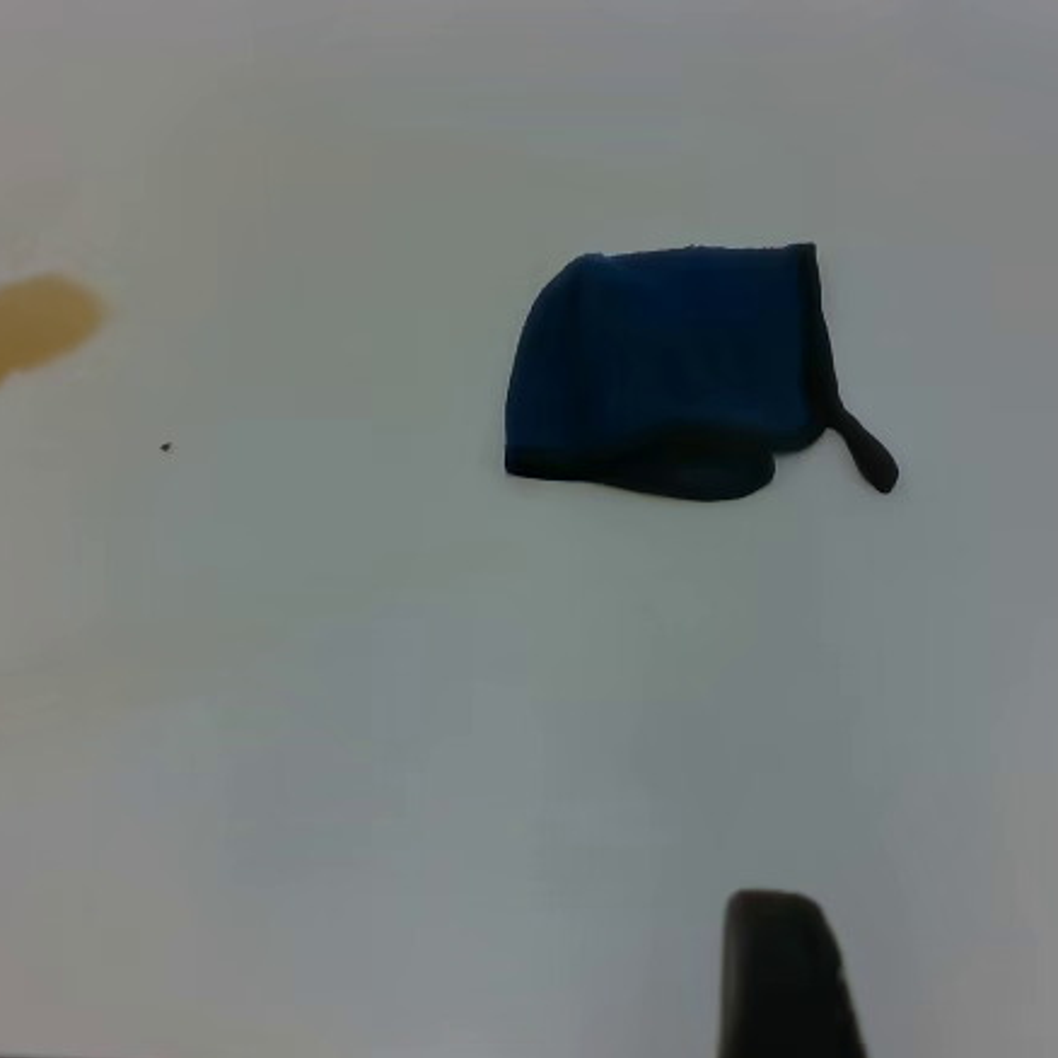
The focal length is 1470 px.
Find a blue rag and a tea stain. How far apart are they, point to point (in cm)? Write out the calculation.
Blue rag: at (670, 378), depth ≈ 60.4 cm
Tea stain: at (22, 329), depth ≈ 63.6 cm
Offset in the image plane ≈ 27.6 cm
Depth offset = 63.6 − 60.4 = 3.2 cm
Distance = √(offset in the image plane² + depth offset²) = √(27.6² + 3.2²) = 27.8 cm
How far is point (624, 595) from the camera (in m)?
0.56
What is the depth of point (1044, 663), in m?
0.55
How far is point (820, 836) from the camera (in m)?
0.51
